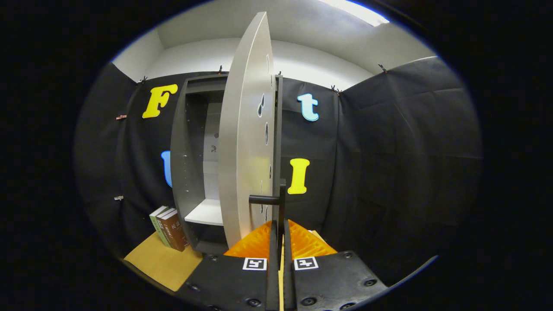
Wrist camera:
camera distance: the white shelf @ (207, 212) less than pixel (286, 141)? Yep.
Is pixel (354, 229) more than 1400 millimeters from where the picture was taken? Nope.
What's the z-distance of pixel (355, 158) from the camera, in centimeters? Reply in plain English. Pixel (355, 158) is at a depth of 103.1 centimeters.
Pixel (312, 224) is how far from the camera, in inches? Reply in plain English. The depth of pixel (312, 224) is 49.7 inches.
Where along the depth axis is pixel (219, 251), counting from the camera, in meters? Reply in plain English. Along the camera's viewing axis, pixel (219, 251) is 0.453 meters out.
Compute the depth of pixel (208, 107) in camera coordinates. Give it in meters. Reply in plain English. Pixel (208, 107) is at a depth of 0.662 meters.
